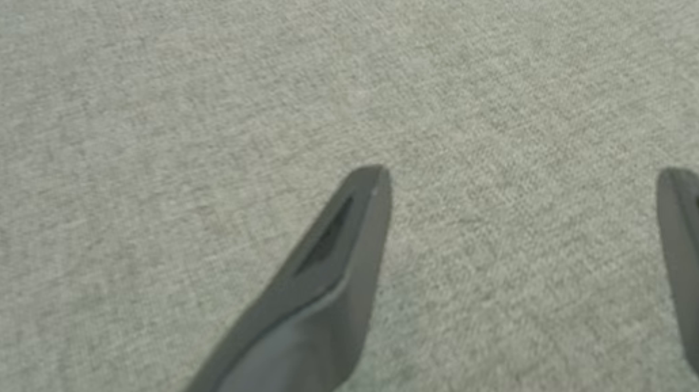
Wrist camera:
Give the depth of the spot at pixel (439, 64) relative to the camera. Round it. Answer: 0.16 m.
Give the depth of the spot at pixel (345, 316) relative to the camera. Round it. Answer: 0.08 m.
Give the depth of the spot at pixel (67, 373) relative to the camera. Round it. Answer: 0.12 m.
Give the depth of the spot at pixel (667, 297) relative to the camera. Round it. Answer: 0.11 m.
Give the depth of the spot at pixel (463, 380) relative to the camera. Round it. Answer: 0.10 m.
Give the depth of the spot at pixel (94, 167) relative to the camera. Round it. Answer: 0.15 m.
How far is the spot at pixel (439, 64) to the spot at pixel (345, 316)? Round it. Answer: About 0.09 m apart.
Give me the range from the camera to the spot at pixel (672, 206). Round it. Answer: Maybe 0.09 m.
